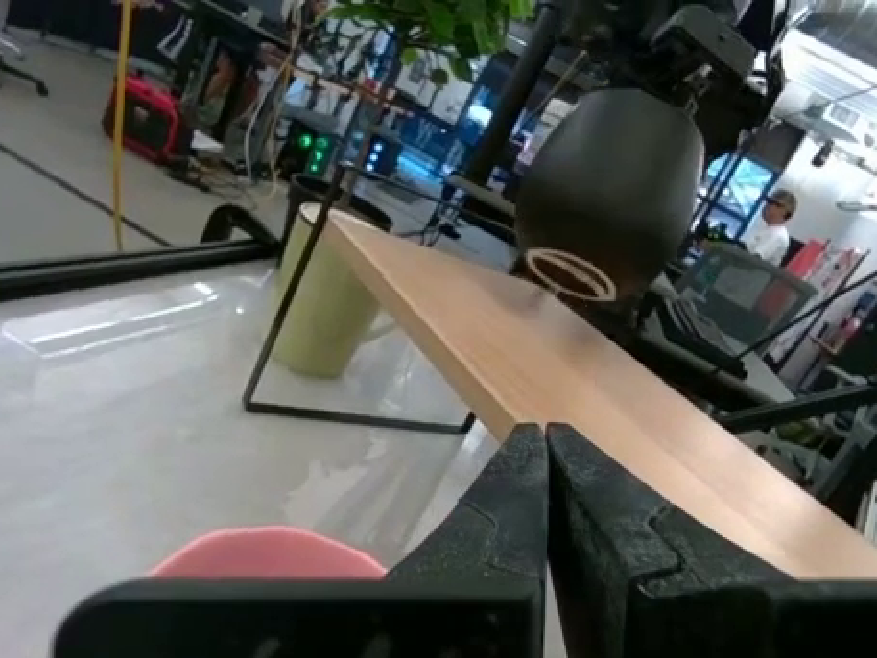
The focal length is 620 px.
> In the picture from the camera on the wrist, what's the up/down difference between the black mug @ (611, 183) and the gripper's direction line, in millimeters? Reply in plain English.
21 millimeters up.
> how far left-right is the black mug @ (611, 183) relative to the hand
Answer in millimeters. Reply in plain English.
71 millimeters right or so.
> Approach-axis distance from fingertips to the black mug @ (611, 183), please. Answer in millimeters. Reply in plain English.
Close to 316 millimeters.
